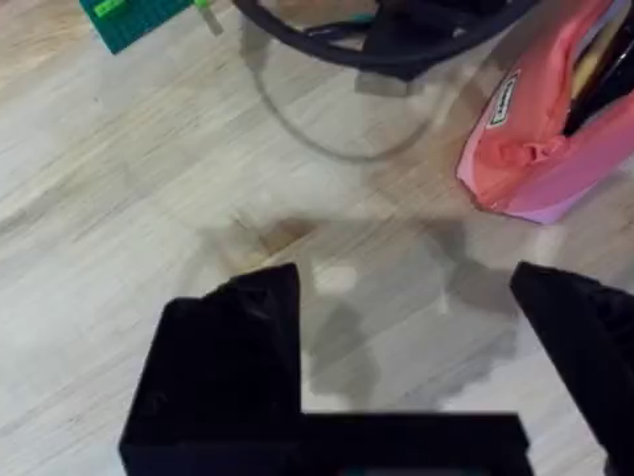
<question>hey which is further back, the tan-yellow pen at (600, 53) or the bag at (565, 139)
Answer in a sentence.</question>
<answer>Between the tan-yellow pen at (600, 53) and the bag at (565, 139), the object deeper in the scene is the tan-yellow pen.</answer>
<question>Let me know whether pixel (79, 113) is farther from the camera than 72 cm. Answer yes or no.</question>
<answer>No</answer>
<question>Say whether pixel (82, 415) is located less than 20 cm from the camera that shot this. Answer yes or no.</question>
<answer>No</answer>
<question>i need the depth for pixel (46, 294)
No need to be exact. Tell me briefly.</question>
<answer>Along the camera's viewing axis, pixel (46, 294) is 36 cm out.</answer>
<question>How far off is pixel (476, 90) from whoever took this picture? No need to be exact. Tell me briefly.</question>
<answer>Along the camera's viewing axis, pixel (476, 90) is 37 cm out.</answer>
<question>Would pixel (33, 381) be more than 80 cm from the camera in this shot? Answer yes or no.</question>
<answer>No</answer>
